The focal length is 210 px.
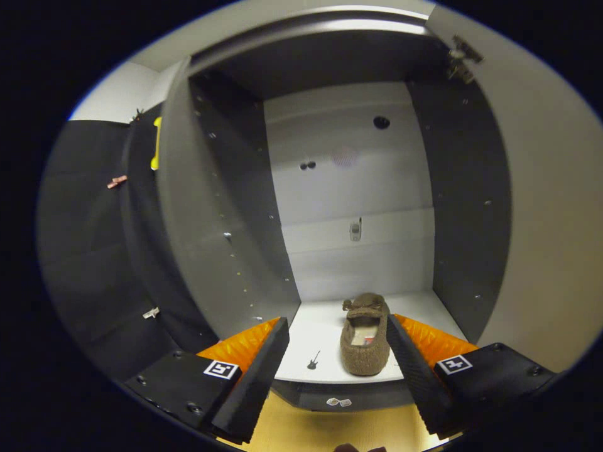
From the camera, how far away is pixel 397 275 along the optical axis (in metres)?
0.442

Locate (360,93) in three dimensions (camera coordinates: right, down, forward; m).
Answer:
(0.120, -0.368, 0.381)

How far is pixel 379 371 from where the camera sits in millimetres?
219

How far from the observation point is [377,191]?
420mm

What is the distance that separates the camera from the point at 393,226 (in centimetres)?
42.4

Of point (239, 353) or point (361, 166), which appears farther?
point (361, 166)

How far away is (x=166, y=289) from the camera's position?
69.8 centimetres

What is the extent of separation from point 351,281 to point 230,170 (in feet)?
1.264

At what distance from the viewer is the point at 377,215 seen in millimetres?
428

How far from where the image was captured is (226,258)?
0.272 m

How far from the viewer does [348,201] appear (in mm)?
439

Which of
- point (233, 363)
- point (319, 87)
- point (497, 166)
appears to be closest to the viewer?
point (233, 363)

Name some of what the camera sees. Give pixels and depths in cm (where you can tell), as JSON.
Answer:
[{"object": "back panel", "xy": [350, 188], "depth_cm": 43.3}, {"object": "cabinet floor", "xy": [323, 330], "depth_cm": 37.4}, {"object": "door", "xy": [558, 219]}]

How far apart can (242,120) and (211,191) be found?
0.202m

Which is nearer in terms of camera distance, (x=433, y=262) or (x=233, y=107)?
(x=233, y=107)

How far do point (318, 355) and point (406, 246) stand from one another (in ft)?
1.083

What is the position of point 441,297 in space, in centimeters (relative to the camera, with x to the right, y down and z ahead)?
(30.9, 18.7, 35.7)

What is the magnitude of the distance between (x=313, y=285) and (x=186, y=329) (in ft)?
2.257
